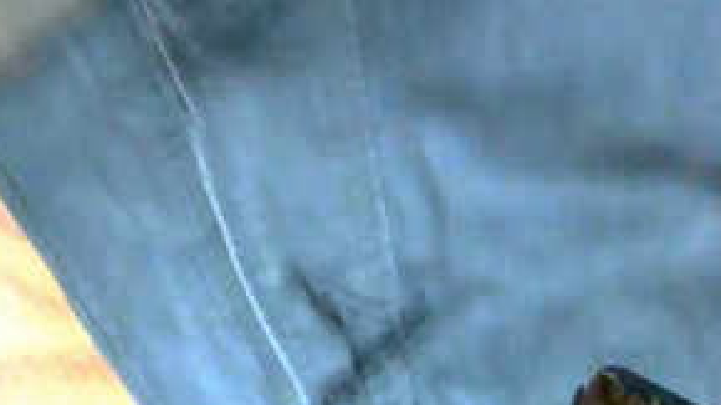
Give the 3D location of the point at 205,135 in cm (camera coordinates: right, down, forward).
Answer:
(-3.3, -1.4, 16.6)

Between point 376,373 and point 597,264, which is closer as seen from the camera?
point 376,373

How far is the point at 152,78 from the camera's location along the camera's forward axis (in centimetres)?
15.4

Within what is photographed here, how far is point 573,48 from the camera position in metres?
0.219

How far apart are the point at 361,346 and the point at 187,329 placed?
0.051 meters

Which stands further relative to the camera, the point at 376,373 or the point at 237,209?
the point at 376,373

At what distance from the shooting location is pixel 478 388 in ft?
0.814

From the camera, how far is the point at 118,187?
0.159m

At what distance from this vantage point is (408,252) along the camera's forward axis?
21.4 cm

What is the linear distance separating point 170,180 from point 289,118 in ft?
0.099

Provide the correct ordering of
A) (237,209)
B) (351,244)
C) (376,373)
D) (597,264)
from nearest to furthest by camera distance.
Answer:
(237,209), (351,244), (376,373), (597,264)

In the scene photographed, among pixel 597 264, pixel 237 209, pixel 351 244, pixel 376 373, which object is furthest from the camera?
pixel 597 264

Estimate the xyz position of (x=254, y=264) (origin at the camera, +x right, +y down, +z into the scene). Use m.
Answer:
(-0.025, 0.014, 0.187)

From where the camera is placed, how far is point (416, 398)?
236mm

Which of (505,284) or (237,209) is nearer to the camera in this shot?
(237,209)

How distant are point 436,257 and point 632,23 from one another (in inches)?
3.18

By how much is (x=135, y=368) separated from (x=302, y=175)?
5.8 cm

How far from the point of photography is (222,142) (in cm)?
16.9

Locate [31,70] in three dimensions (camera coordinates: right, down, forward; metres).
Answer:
(-0.060, -0.024, 0.139)

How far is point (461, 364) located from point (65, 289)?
0.395 feet

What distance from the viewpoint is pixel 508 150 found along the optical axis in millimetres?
219

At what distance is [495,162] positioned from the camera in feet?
0.717
